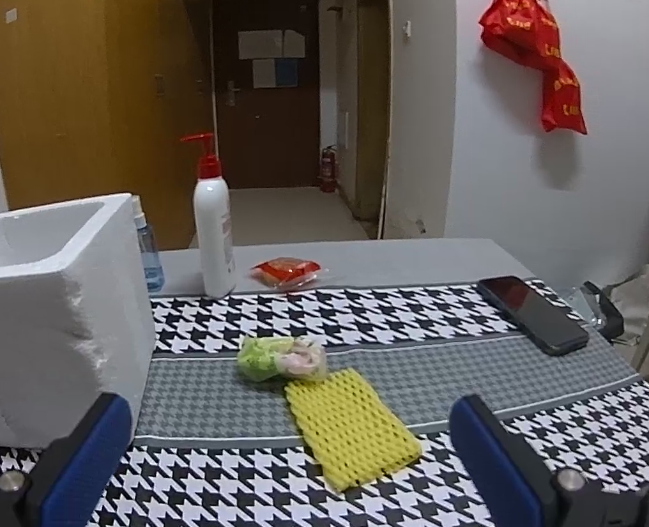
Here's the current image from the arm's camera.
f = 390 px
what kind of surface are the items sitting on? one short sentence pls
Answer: They're on a table with a black-and-white houndstooth cloth that has a grey band.
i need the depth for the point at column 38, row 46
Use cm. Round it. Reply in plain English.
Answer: 106 centimeters, roughly.
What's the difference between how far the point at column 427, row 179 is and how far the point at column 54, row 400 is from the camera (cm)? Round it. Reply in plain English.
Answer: 142 centimeters more distance.
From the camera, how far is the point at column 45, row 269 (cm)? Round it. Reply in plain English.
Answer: I'd say 18 centimeters.
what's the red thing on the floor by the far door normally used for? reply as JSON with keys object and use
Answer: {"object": "fire extinguisher", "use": "putting out small fires"}
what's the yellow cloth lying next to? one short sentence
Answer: It's next to a small green and pink wrapped item.
